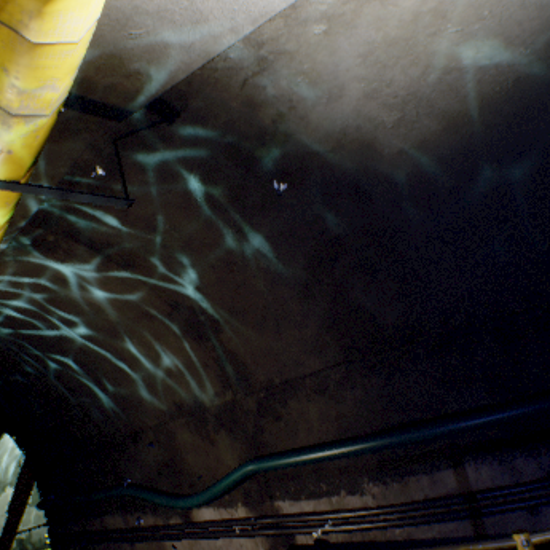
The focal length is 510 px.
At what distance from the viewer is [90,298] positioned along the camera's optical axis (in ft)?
15.6

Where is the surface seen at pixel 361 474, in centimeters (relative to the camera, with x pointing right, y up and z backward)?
(65, -153, -384)

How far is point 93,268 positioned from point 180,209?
47.7 inches

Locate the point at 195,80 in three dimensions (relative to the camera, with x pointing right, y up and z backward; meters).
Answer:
(-0.45, 1.06, -2.86)

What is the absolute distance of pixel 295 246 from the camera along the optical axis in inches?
146

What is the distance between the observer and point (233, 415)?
4.68 meters

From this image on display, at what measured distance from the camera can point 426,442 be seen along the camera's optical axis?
3654 mm

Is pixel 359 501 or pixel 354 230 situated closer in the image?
pixel 354 230

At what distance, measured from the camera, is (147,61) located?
2.50 metres

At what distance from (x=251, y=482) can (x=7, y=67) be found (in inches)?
154

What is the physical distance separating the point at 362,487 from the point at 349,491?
13 centimetres

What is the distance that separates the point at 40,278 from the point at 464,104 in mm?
3682

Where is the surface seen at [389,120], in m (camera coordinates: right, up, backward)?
(0.67, 0.91, -3.16)

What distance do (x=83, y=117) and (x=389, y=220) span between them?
2.02m

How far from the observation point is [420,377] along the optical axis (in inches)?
146

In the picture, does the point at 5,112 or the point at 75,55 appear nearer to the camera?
the point at 75,55

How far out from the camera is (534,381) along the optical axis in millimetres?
3514

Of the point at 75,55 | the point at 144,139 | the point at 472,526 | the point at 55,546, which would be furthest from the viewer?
the point at 55,546

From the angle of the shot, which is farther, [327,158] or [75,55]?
[327,158]

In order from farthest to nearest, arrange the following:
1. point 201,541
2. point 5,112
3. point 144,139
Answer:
point 201,541
point 144,139
point 5,112

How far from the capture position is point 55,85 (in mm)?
2013

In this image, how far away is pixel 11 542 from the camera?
1186 centimetres

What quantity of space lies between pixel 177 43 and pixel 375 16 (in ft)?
3.38
